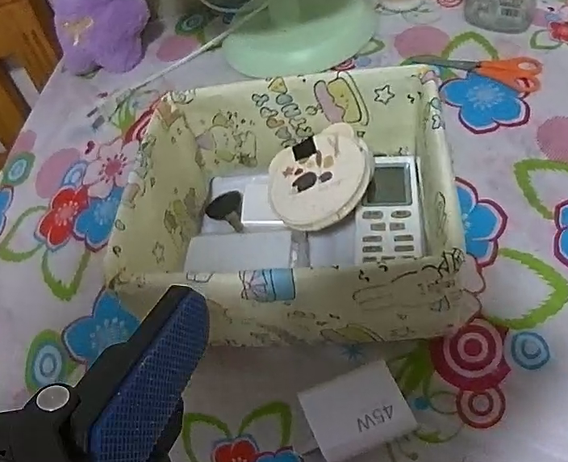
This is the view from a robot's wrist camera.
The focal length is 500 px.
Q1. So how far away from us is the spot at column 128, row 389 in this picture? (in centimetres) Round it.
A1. 8 cm

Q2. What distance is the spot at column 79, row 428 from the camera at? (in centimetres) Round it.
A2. 7 cm

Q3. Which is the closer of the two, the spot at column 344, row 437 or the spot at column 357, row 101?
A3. the spot at column 344, row 437

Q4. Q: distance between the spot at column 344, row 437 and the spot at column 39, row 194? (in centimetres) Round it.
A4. 39 cm

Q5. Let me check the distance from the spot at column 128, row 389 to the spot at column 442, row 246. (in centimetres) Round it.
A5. 19 cm

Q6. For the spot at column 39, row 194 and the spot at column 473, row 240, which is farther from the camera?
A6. the spot at column 39, row 194

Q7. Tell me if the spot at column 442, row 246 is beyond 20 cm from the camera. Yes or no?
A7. yes

